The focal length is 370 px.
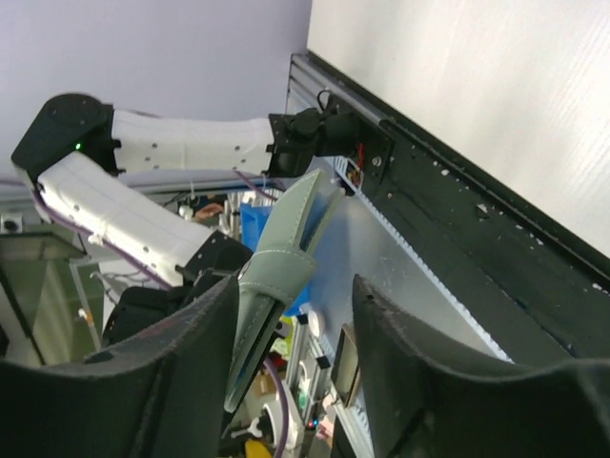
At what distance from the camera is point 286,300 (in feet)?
0.482

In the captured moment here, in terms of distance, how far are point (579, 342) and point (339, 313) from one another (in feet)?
1.494

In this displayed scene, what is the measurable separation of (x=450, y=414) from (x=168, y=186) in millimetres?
861

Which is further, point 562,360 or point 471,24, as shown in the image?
point 471,24

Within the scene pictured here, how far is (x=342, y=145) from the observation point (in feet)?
1.815

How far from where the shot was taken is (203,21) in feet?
2.253

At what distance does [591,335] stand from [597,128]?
0.519 ft

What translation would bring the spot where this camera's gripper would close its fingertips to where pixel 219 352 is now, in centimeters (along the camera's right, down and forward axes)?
(-2.1, 1.4, -4.3)

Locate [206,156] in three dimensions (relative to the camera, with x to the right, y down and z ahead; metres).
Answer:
(-0.127, -0.098, 0.480)

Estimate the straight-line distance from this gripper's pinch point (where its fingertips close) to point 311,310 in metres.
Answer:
0.686

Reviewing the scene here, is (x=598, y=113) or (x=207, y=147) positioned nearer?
(x=598, y=113)

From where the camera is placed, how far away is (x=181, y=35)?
0.688m

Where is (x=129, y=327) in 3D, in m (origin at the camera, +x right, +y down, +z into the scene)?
(-0.150, 0.081, 0.316)

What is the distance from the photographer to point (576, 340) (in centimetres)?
30.0

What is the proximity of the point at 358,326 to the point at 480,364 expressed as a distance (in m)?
0.062

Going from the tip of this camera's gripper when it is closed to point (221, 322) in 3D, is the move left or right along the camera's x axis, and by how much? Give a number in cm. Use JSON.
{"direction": "left", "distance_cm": 2.1}

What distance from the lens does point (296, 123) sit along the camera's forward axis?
19.71 inches

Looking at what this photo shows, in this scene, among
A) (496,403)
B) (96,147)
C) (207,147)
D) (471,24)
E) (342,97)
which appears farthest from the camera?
(342,97)

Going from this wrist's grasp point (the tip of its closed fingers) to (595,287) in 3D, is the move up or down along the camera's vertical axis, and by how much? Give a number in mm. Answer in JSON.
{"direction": "down", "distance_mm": 22}

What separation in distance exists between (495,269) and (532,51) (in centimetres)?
19.7

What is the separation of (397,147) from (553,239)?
0.230 m

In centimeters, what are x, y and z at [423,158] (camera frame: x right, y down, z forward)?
(14.3, -8.8, 44.8)

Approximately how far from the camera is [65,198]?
0.379 m

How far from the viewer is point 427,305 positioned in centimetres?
47.4

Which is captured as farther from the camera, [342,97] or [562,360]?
[342,97]

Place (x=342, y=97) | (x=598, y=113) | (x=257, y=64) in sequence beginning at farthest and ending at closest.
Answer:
(x=257, y=64) > (x=342, y=97) > (x=598, y=113)

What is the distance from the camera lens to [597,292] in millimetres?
283
